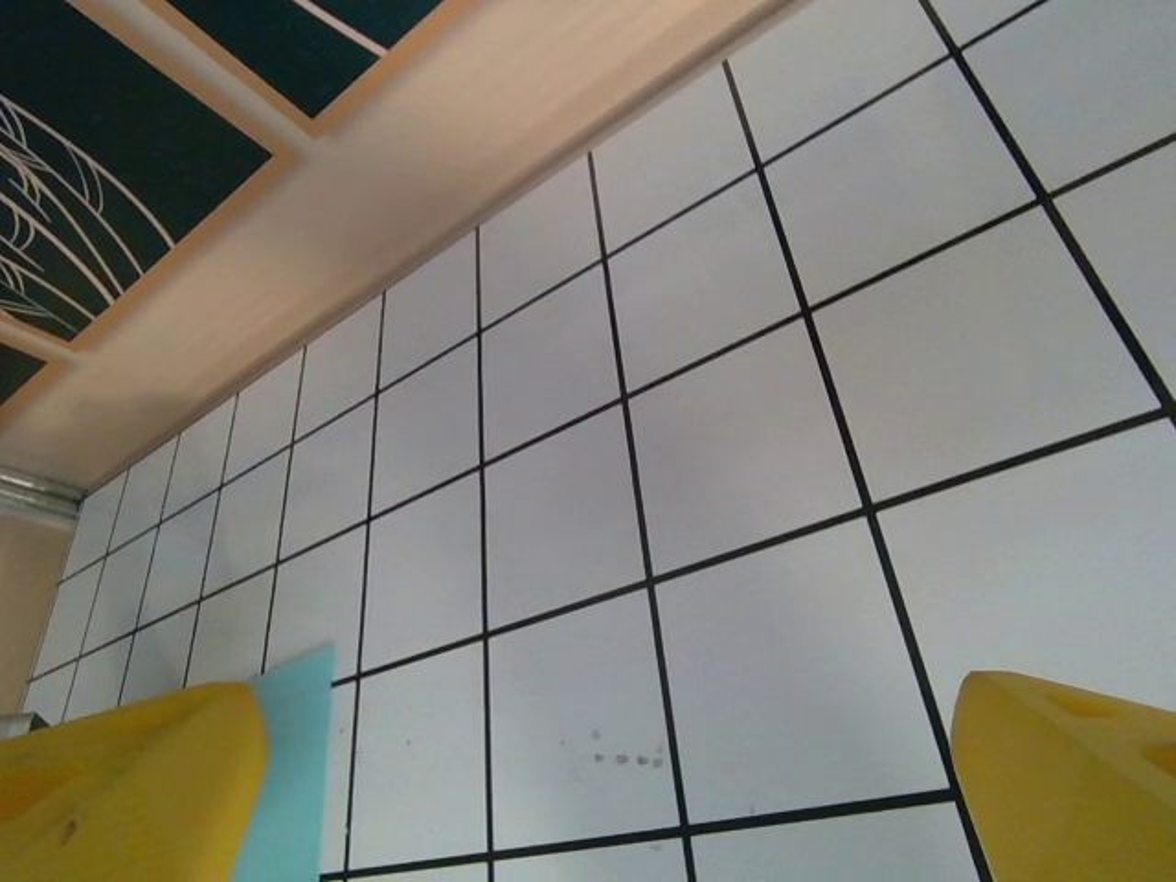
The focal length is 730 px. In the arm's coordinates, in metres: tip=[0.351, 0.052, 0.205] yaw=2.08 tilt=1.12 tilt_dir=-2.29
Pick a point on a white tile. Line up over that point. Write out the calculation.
White tile: at (561, 509)
Spot straight below the gripper: (955, 811)
Offset right in the picture ≈ -0.153 m
Offset up in the picture ≈ 0.149 m
Picture right, in the arm's axes = (cos(yaw), sin(yaw)) = (cos(2.08), sin(2.08)) = (-0.487, 0.873)
Picture up, in the arm's axes = (-sin(yaw), cos(yaw)) = (-0.873, -0.487)
Move = offset right · picture right + offset up · picture up = -0.153 · (-0.487, 0.873) + 0.149 · (-0.873, -0.487) = (-0.056, -0.206) m
New position = tip + move = (0.351, 0.052) + (-0.056, -0.206) = (0.295, -0.154) m
Distance to move = √((-0.056)² + (-0.206)²) = 0.213 m
Lined up before moving (within 0.02 m)? 0.213 ≥ 0.02, so no
